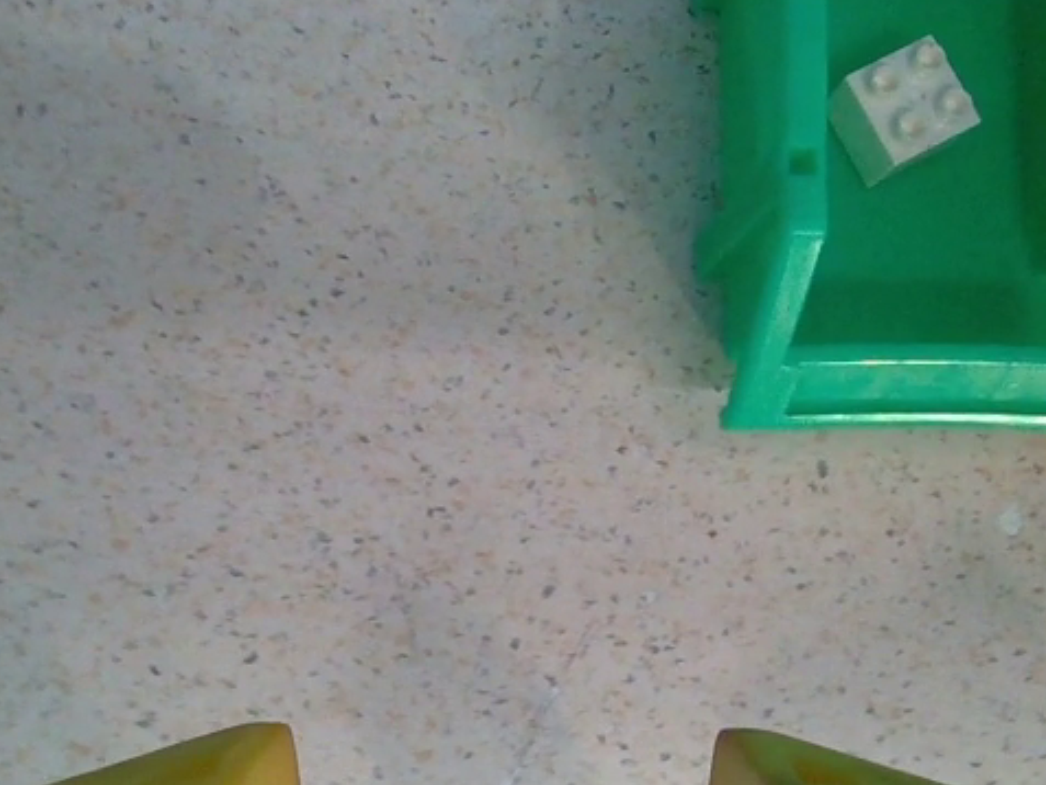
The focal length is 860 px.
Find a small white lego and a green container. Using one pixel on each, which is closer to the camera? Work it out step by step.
Small white lego: at (904, 108), depth ≈ 25.8 cm
Green container: at (772, 308), depth ≈ 20.9 cm
Depths: 20.9 < 25.8
Closer to the camera: green container
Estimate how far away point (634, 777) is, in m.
0.258
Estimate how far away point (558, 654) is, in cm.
26.1
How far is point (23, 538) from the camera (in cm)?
25.6
